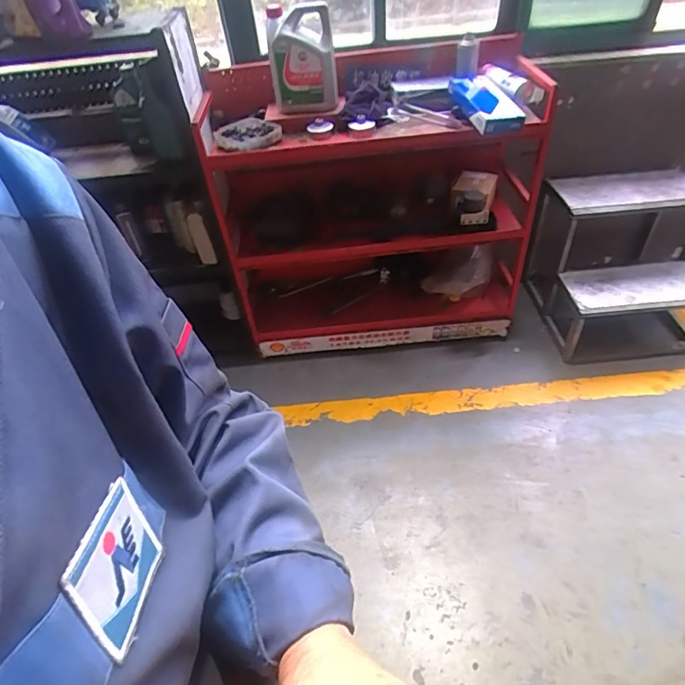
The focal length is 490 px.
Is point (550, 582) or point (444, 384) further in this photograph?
point (444, 384)

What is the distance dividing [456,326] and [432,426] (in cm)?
43.3

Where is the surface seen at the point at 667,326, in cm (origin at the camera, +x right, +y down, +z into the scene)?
(121.2, -6.1, 180.8)

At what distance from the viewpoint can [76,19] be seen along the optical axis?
114.8cm

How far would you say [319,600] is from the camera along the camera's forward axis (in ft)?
0.92

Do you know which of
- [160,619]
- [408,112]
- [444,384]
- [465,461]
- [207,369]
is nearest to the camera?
[160,619]

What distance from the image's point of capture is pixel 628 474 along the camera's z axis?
4.731 feet

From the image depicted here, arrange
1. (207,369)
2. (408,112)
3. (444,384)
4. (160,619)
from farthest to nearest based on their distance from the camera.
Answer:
(444,384) > (408,112) > (207,369) > (160,619)

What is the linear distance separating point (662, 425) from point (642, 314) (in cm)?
45.4

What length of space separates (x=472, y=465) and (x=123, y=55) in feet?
5.12

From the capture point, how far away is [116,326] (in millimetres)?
252

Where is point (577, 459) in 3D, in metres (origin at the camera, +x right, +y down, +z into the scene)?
(0.722, 0.361, 1.491)

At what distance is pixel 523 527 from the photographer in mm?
1375

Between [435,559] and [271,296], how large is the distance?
1122 millimetres

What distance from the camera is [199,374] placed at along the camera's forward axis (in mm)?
359

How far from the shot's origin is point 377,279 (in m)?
2.00

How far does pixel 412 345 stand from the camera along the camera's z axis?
6.340ft

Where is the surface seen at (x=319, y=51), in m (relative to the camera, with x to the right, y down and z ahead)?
(-0.061, -0.761, 1.270)

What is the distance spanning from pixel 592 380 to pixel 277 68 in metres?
1.47

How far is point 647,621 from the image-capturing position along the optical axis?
118.7 cm

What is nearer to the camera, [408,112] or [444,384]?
[408,112]

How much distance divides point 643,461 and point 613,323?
0.59 metres
